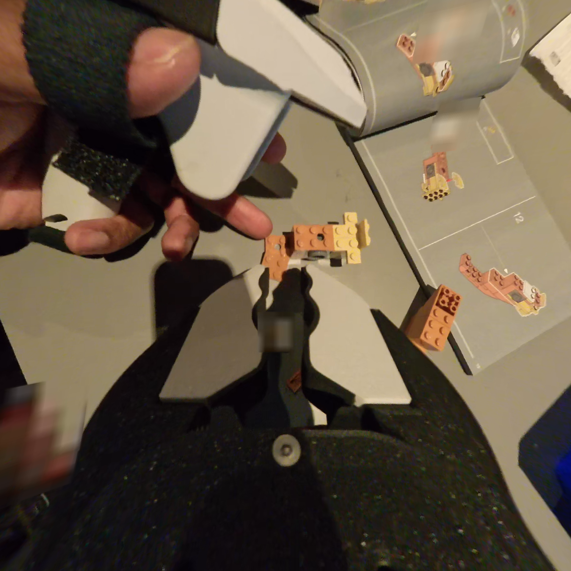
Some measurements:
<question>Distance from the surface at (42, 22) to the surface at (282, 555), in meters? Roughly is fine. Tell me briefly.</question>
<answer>The surface at (282, 555) and the surface at (42, 22) are 0.11 m apart.</answer>
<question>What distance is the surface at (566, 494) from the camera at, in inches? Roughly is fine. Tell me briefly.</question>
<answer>Relative to the camera, the surface at (566, 494) sits at a depth of 6 in.</answer>
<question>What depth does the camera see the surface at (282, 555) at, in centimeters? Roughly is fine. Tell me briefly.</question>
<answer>In this image, the depth of the surface at (282, 555) is roughly 4 cm.</answer>
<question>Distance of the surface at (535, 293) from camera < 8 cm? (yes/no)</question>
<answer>no</answer>
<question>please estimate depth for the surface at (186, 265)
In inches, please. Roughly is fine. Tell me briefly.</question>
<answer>From where the picture was taken, the surface at (186, 265) is about 6 in away.</answer>
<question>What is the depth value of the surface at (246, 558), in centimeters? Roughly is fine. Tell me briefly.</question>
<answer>The depth of the surface at (246, 558) is 4 cm.</answer>
